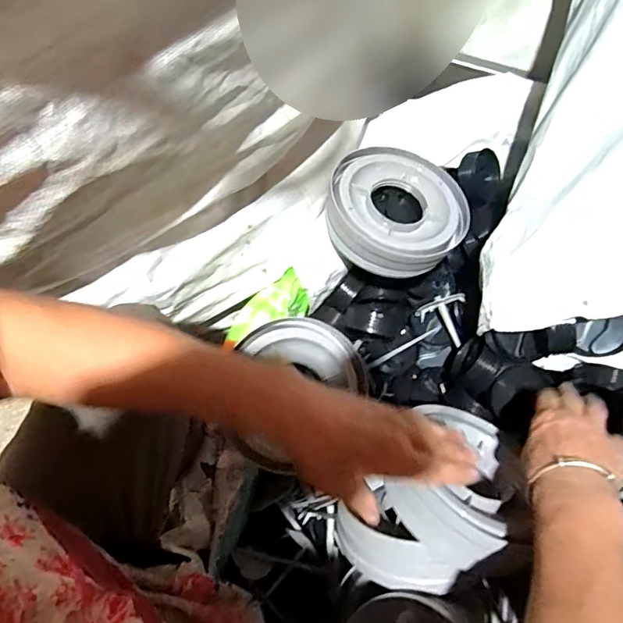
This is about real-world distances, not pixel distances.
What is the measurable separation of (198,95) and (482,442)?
0.422 meters

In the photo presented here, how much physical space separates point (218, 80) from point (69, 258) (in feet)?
0.691

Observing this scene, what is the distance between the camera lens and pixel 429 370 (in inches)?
25.55

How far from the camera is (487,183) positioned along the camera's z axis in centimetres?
67.0

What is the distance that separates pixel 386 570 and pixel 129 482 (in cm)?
23.9

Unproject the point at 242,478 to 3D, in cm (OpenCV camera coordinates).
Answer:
(-7.8, 18.9, 54.4)

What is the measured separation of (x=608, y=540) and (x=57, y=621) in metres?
0.326

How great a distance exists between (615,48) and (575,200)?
15.9cm

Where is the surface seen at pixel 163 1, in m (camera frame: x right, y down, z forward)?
(-0.099, -0.206, 0.321)

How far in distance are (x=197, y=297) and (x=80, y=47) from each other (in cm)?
32.6

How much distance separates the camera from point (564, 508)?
33.6 cm

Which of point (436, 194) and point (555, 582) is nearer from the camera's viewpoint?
point (555, 582)

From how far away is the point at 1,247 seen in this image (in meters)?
0.372

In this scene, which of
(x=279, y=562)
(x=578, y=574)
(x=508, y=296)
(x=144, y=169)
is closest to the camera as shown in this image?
(x=578, y=574)

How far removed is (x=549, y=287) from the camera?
1.552 ft

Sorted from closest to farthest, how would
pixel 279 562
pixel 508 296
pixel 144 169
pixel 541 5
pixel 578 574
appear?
1. pixel 578 574
2. pixel 144 169
3. pixel 508 296
4. pixel 279 562
5. pixel 541 5

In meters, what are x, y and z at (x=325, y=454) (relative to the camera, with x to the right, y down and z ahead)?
(0.009, 0.098, 0.329)

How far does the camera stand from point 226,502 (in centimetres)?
52.4

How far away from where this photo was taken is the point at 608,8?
0.484 metres

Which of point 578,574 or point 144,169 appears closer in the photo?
point 578,574

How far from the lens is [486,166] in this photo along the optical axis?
0.668m

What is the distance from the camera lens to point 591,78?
48.4 centimetres

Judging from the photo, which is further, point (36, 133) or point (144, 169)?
point (144, 169)
